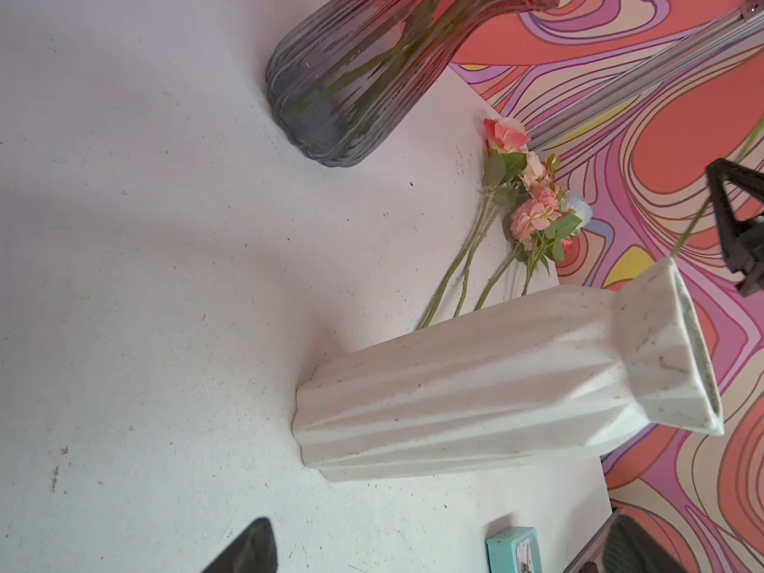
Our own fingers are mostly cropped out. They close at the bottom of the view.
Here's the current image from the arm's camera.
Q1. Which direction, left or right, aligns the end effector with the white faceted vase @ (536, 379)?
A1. The answer is right.

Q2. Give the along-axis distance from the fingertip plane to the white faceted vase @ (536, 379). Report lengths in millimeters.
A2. Looks like 83 millimeters.

